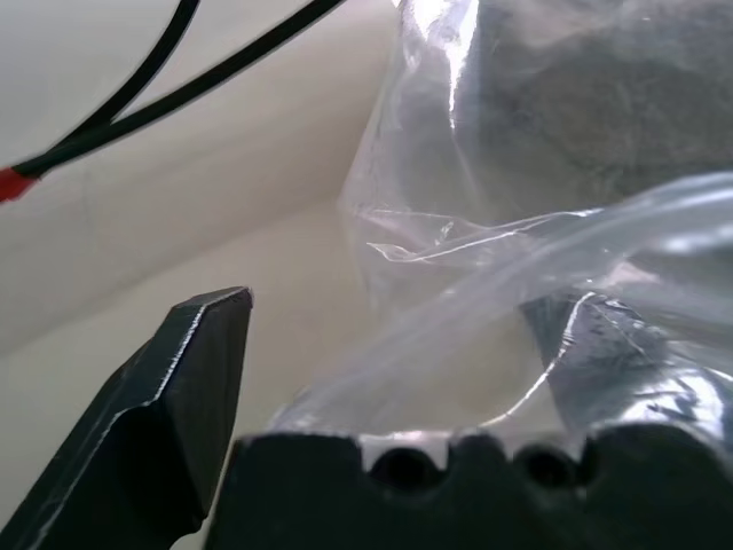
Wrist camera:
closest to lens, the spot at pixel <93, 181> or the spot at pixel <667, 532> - The spot at pixel <667, 532>
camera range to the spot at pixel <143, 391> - 6.1 centimeters
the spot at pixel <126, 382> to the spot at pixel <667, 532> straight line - 6.5 centimeters
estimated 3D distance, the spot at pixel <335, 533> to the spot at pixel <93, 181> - 18.9 centimeters
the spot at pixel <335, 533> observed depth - 4.1 centimeters
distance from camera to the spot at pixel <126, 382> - 6.2 centimeters
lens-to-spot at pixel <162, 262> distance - 15.8 centimeters
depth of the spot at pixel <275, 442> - 5.2 centimeters
